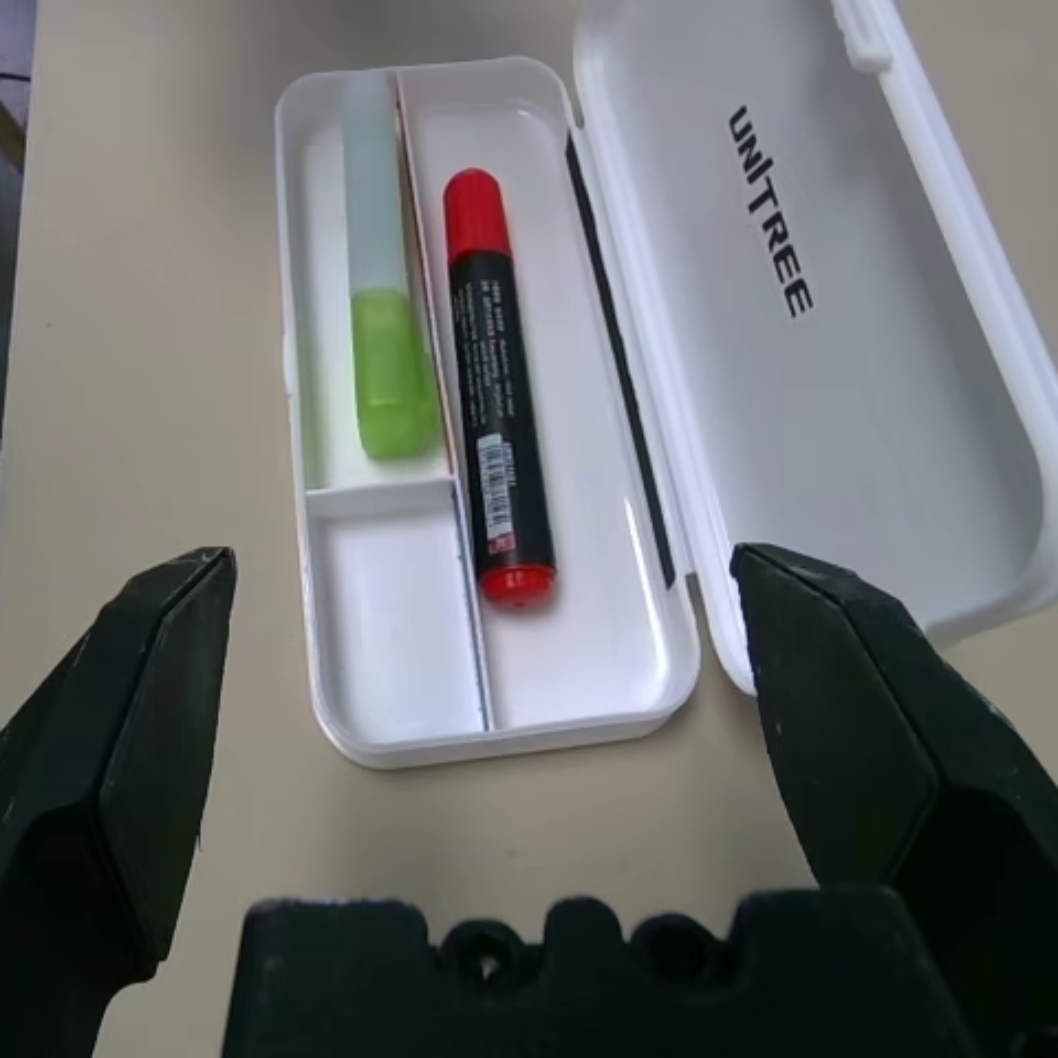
> Is the lime-green highlighter at (395, 386) nearer the camera than the case at (787, 347), or is it the reverse?
the case
> Before the grasp: does the red marker at (512, 541) fit within a 4 cm grip aperture? True or false?
true
> What's the 3D distance the lime-green highlighter at (395, 386) to the case at (787, 347)? A rough figure will do.
approx. 9 cm
